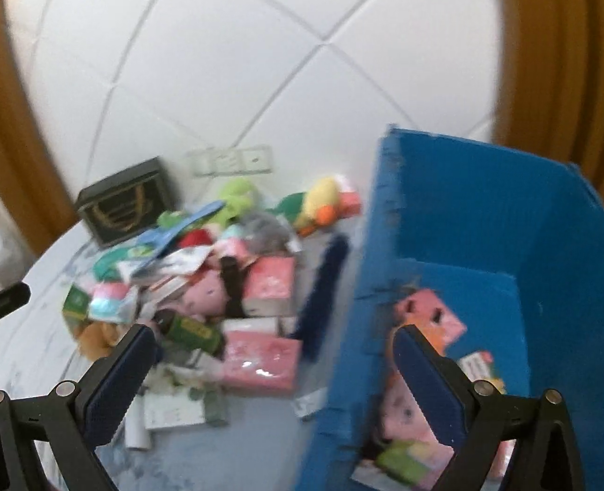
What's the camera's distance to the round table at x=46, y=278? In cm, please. Approx. 66.5 centimeters.
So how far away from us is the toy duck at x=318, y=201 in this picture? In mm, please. Approx. 648 millimeters.
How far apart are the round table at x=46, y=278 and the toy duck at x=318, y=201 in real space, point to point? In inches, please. Approx. 34.9 inches.
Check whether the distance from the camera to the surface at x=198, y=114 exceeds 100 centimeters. No.
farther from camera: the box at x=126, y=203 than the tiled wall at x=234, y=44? Yes.
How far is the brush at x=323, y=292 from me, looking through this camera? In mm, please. Approx. 570 millimeters.
